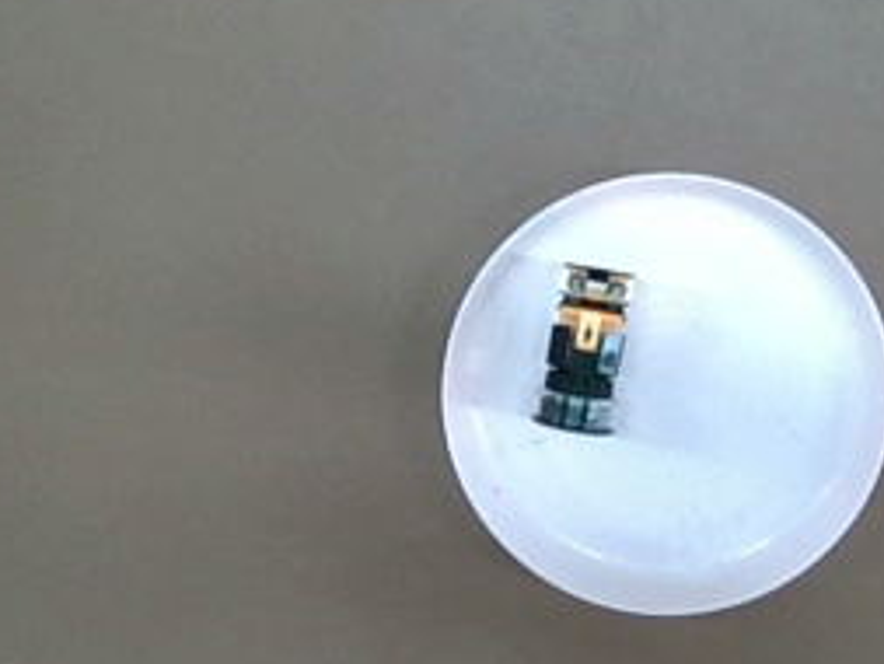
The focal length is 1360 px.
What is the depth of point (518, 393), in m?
0.58
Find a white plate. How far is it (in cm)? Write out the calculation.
Location: (738, 463)
Endpoints: (667, 176), (667, 613)
Apparent size = 613 - 176 = 437 px
True size: about 18.5 cm
Depth = focal length * true size / apparent size = 1360 * 18.5 / 437 = 57.6 cm
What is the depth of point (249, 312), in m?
0.58
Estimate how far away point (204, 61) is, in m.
0.57
